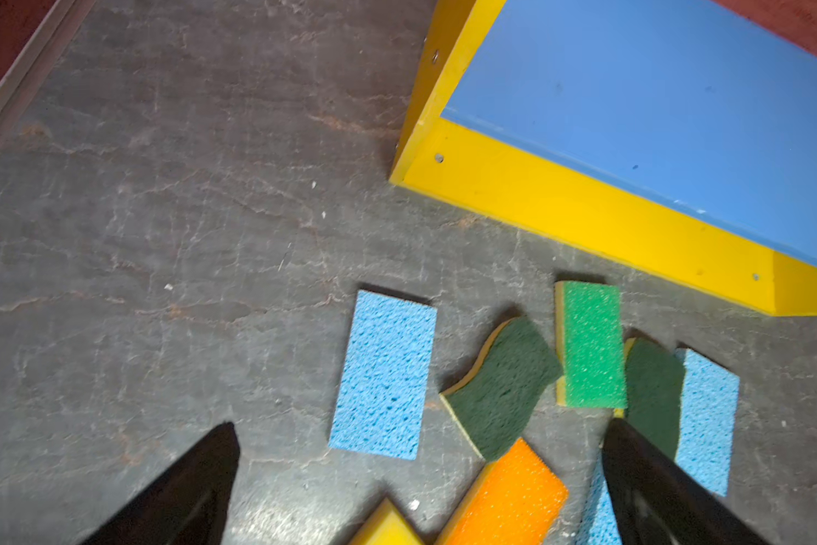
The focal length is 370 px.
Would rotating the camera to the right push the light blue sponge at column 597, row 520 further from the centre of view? no
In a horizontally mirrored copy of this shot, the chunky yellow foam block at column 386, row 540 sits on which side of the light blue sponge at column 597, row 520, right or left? right
